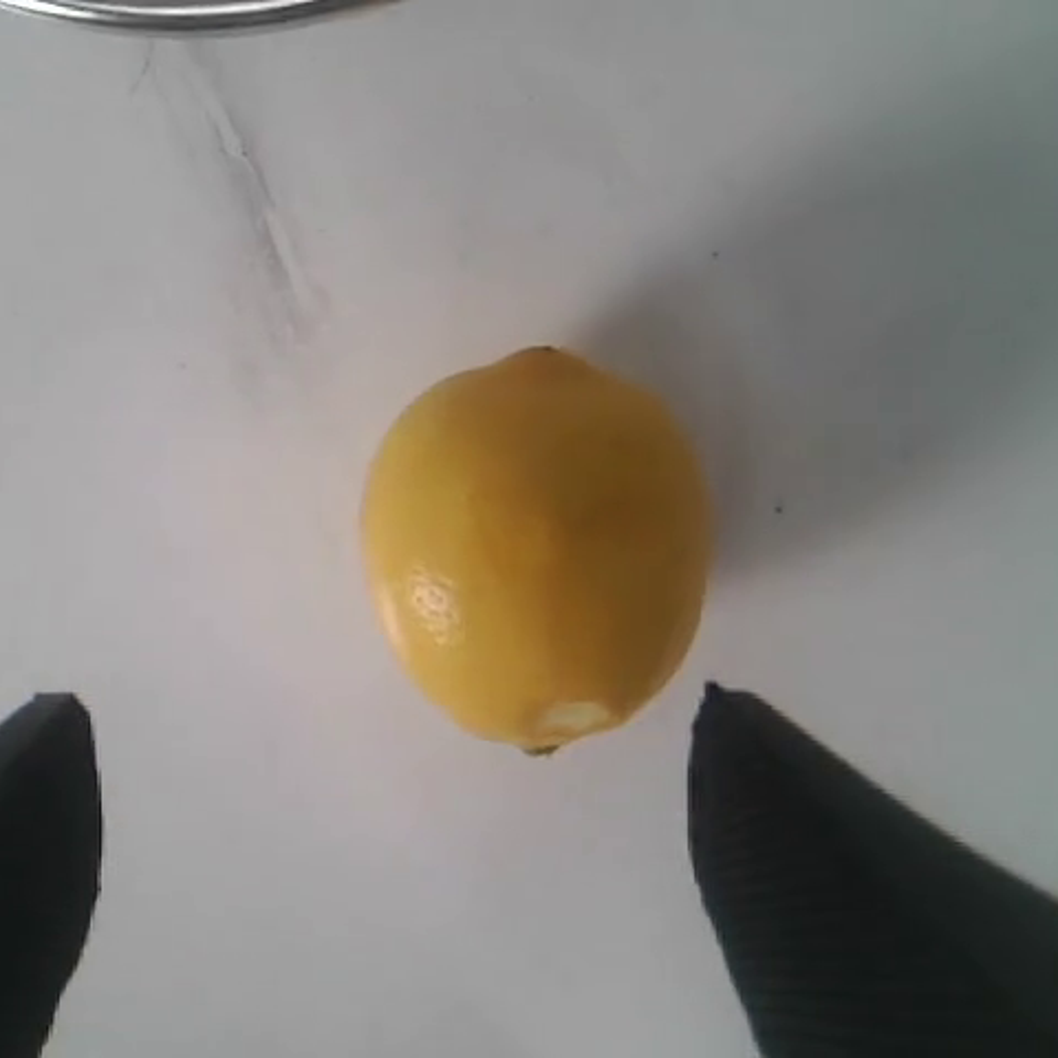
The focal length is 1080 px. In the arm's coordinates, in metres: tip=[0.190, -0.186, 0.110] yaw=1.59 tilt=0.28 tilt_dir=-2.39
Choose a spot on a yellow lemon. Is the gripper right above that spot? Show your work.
Yellow lemon: pixel (536, 547)
Going straight down, the gripper lands at: (447, 645)
Offset right in the image ≈ 0.013 m
Offset up in the image ≈ 0.017 m
Image right, in the arm's axes = (cos(yaw), sin(yaw)) = (cos(1.59), sin(1.59)) = (-0.019, 1.000)
Image up, in the arm's axes = (-sin(yaw), cos(yaw)) = (-1.000, -0.019)
Move = offset right * image right + offset up * image up = 0.013 * (-0.019, 1.000) + 0.017 * (-1.000, -0.019) = (-0.017, 0.013) m
Goal = tip + move = (0.190, -0.186) + (-0.017, 0.013) = (0.173, -0.173) m
Distance to move = sqrt((-0.017)^2 + 0.013^2) = 0.021 m
Lined up (within 0.02 m)? 0.021 >= 0.02, so no
